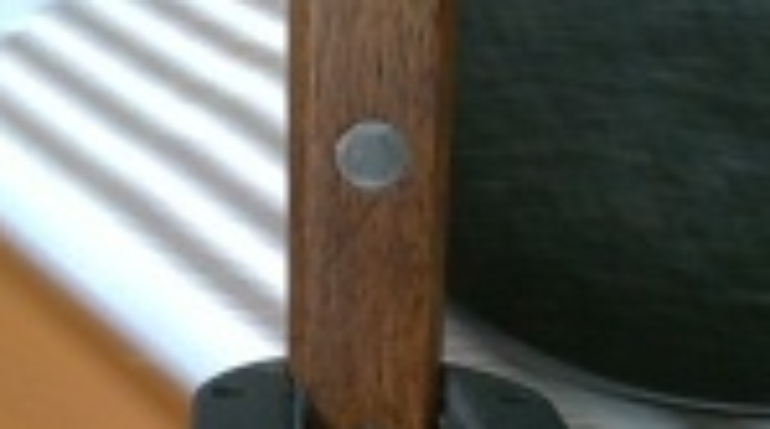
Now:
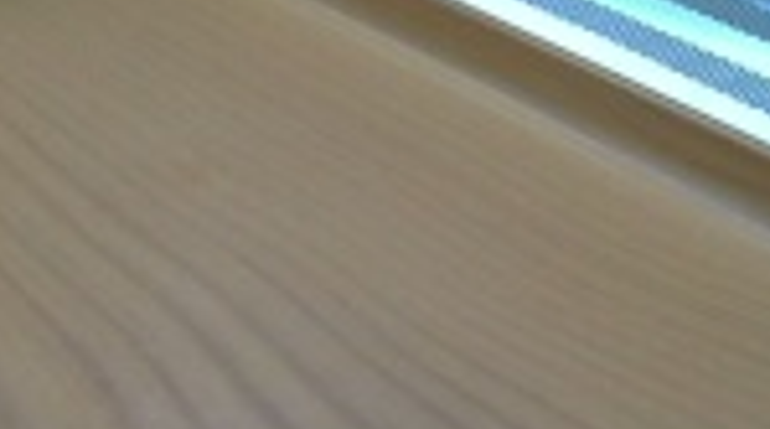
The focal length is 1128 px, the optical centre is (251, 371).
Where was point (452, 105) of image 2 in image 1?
out of view
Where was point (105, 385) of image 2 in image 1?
out of view
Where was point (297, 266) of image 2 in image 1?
out of view
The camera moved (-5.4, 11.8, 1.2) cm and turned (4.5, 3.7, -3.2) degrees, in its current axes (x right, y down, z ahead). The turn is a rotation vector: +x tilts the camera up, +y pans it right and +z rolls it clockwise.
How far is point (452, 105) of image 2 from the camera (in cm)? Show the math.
Same point in image 1: out of view, so can't triangulate
Depth ≈ 22.7 cm
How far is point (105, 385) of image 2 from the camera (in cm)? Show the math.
Same point in image 1: out of view, so can't triangulate
Depth ≈ 18.6 cm
